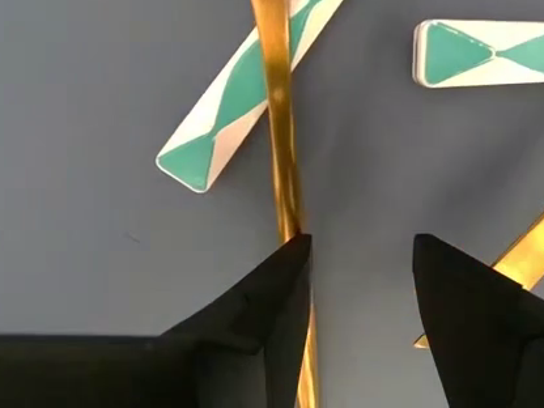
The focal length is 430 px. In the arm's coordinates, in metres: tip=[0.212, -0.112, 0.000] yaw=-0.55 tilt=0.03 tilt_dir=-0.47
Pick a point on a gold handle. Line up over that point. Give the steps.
Gold handle: pixel (272, 107)
Spot straight below the gripper: (356, 231)
Error right in the picture ≈ -0.021 m
Error up in the picture ≈ 0.036 m
Picture right, in the arm's axes = (cos(yaw), sin(yaw)) = (cos(-0.55), sin(-0.55)) = (0.853, -0.523)
Picture up, in the arm's axes = (-sin(yaw), cos(yaw)) = (0.523, 0.853)
Move = error right × picture right + error up × picture up = -0.021 × (0.853, -0.523) + 0.036 × (0.523, 0.853) = (0.001, 0.042) m
Target = tip + move = (0.212, -0.112) + (0.001, 0.042) = (0.213, -0.070) m
Distance to move = √(0.001² + 0.042²) = 0.042 m
Lined up already (within 0.02 m)? 0.042 ≥ 0.02, so no
